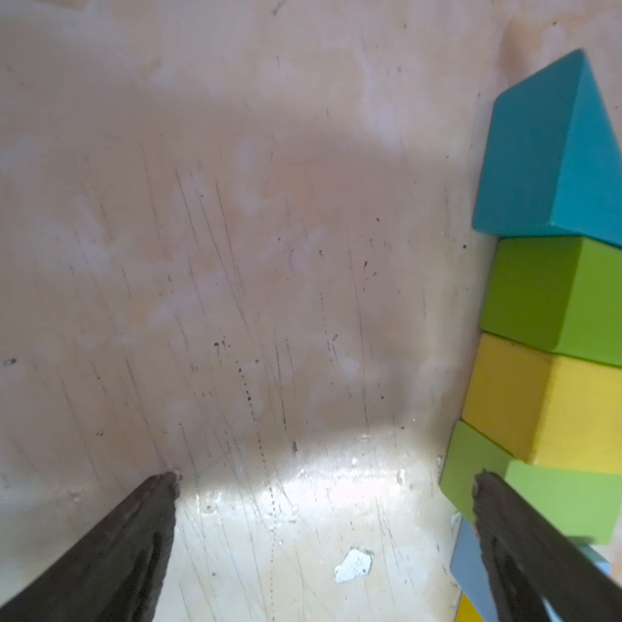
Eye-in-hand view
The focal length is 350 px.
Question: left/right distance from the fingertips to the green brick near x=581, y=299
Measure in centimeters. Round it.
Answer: Close to 7 cm right.

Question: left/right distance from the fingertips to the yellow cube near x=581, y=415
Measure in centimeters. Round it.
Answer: Close to 7 cm right.

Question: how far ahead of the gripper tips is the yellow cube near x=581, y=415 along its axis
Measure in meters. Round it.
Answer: Roughly 0.01 m.

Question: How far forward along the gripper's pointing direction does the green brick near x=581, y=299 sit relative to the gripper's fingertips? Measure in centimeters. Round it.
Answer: 2 cm forward.

